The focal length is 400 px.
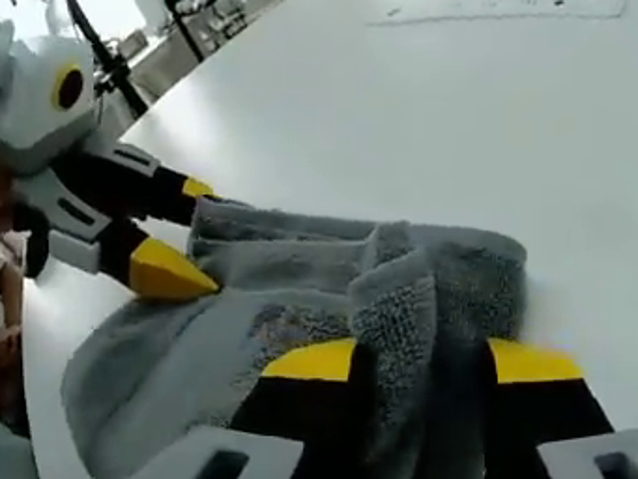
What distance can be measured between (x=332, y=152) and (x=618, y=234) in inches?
7.59

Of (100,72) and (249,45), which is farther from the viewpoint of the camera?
(100,72)

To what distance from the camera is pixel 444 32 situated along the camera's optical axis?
30.7 cm

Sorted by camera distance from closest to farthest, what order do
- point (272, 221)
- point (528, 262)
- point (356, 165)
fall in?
1. point (528, 262)
2. point (272, 221)
3. point (356, 165)

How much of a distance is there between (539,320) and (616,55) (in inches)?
7.55

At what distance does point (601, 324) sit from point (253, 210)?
0.554ft

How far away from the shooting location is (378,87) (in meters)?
0.298

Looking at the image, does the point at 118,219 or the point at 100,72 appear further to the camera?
the point at 100,72

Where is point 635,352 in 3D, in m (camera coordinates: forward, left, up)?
(0.100, -0.103, -0.046)

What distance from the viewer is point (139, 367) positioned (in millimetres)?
193

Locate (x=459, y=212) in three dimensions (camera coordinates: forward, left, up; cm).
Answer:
(18.1, -6.7, 1.2)

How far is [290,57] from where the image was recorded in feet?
1.526

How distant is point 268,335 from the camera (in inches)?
6.36

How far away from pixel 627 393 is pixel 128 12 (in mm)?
5011

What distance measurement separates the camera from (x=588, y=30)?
8.20 inches

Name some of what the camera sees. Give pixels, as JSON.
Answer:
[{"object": "towel", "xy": [169, 365]}]

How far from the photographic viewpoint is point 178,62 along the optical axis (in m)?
2.336

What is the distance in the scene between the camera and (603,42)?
19.3 centimetres
